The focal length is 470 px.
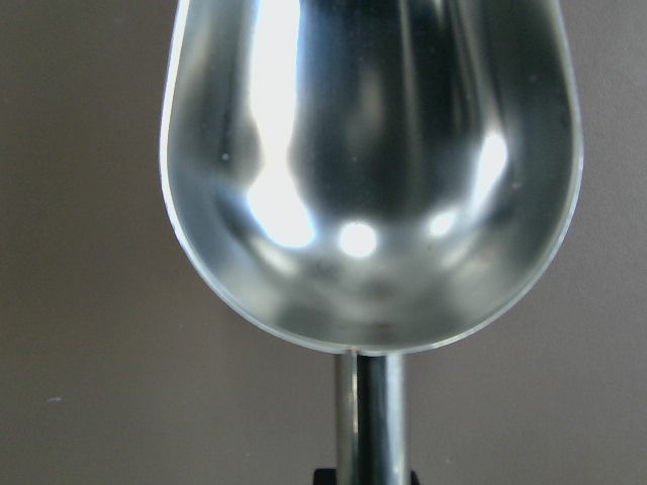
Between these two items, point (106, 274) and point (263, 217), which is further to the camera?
point (106, 274)

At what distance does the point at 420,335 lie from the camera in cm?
12.1

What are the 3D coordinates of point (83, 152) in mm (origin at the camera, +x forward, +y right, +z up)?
(203, -105, 39)

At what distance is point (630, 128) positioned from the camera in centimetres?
18.9

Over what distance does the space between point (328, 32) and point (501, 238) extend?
0.256 feet

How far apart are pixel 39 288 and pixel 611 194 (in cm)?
25.4

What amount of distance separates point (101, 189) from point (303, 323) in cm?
13.2

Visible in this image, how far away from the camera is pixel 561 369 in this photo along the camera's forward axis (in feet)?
0.681

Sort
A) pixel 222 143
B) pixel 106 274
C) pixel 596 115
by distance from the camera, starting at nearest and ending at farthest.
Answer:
pixel 222 143 → pixel 596 115 → pixel 106 274

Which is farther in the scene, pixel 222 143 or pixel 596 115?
pixel 596 115

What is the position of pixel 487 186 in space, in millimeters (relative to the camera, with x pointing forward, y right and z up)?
(135, 47, 16)

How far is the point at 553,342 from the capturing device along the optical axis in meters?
0.206

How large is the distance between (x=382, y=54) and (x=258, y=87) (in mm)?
38

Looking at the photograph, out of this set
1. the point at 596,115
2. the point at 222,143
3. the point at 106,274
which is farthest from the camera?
the point at 106,274

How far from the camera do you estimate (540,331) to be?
0.673 feet

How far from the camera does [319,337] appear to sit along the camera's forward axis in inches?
4.61

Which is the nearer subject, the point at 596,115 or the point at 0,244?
the point at 596,115

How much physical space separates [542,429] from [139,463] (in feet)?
0.627

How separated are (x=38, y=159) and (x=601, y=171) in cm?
23.9

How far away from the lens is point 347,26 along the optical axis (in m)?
0.136

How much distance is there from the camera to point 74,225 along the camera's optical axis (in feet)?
0.684

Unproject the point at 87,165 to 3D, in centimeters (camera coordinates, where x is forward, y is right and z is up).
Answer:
(20.4, -10.3, 3.3)

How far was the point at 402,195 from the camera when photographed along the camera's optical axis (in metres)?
0.135
